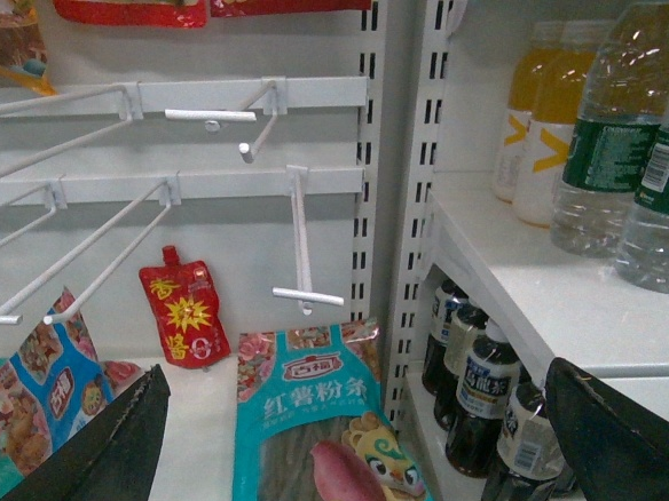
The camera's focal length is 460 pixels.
The teal snack packet near (331, 447): nearer than 10 inches to the end effector's fingertips? Write 1 for yes and 0 for no.
0
